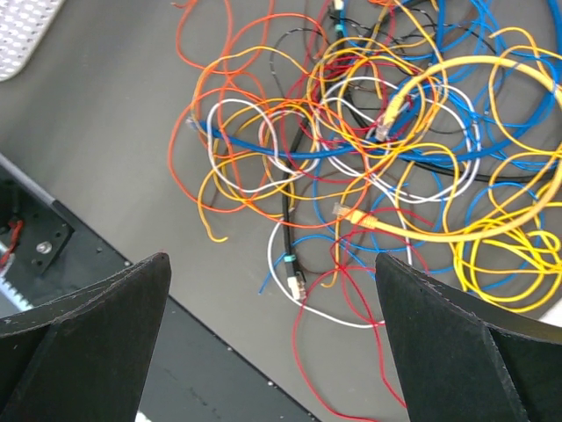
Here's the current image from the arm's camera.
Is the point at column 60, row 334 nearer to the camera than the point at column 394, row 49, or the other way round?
Pretty sure it's the point at column 60, row 334.
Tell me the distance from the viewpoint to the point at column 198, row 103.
About 38.3 centimeters.
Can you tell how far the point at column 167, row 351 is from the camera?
36.4 centimeters from the camera.
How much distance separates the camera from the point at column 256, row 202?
I'd estimate 36.0 centimeters.
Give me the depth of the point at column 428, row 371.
9.8 centimeters or so.
